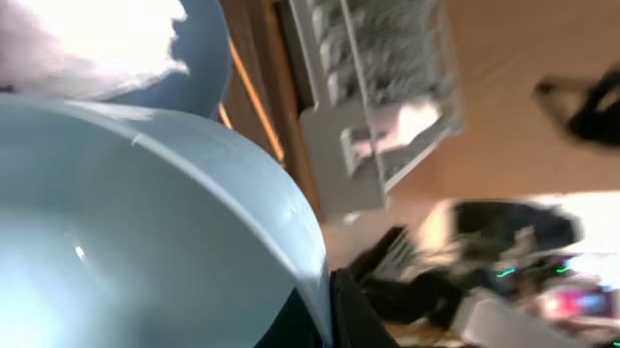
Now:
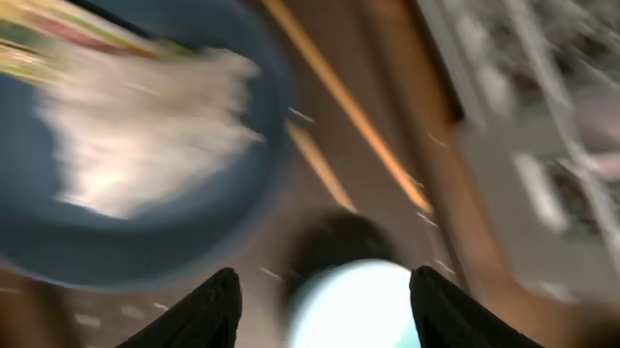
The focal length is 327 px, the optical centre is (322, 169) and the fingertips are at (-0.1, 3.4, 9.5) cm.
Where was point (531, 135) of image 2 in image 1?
[349, 118]
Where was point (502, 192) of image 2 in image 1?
[325, 153]
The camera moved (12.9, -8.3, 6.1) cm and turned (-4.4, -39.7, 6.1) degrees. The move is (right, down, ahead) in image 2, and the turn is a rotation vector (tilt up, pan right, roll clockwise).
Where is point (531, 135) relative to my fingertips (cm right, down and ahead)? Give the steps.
In image 1: (349, 118)
Lens distortion: small
With the camera's turn undone = (349, 118) rotated by (4.4, 39.7, -6.1) degrees = (634, 46)
Shift in x = 634 - 531 = 103 px
Pixels from centre = 634 - 322 = 312 px
Depth = (focal length * move right - pixels from centre * move ahead) / shift = (327 * 12.9 - 312 * 6.1) / 103 = (4218.3 - 1903.2) / 103 = 2315.1 / 103 = 22.5 cm
Right of the camera = (x - centre x) * depth / focal length = (531 - 322) * 22.5 / 327 = 14.4 cm
Down from the camera = (y - centre y) * depth / focal length = (135 - 169) * 22.5 / 327 = -2.3 cm
Offset = (right, down, depth) - fingertips = (14.4, -2.3, 22.5) - (-0.1, 3.4, 9.5) = (14.5, -5.7, 13.0) cm
Between the fingers? no
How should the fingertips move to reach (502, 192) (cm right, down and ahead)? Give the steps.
In image 1: (325, 153)
Lens distortion: small
With the camera's turn undone = (325, 153) rotated by (4.4, 39.7, -6.1) degrees = (595, 102)
Shift in x = 595 - 502 = 93 px
Pixels from centre = 595 - 322 = 273 px
Depth = (focal length * move right - pixels from centre * move ahead) / shift = (327 * 12.9 - 273 * 6.1) / 93 = (4218.3 - 1665.3) / 93 = 2553 / 93 = 27.5 cm
Right of the camera = (x - centre x) * depth / focal length = (502 - 322) * 27.5 / 327 = 15.1 cm
Down from the camera = (y - centre y) * depth / focal length = (192 - 169) * 27.5 / 327 = 1.9 cm
Offset = (right, down, depth) - fingertips = (15.1, 1.9, 27.5) - (-0.1, 3.4, 9.5) = (15.2, -1.5, 18.0) cm
Between the fingers? no
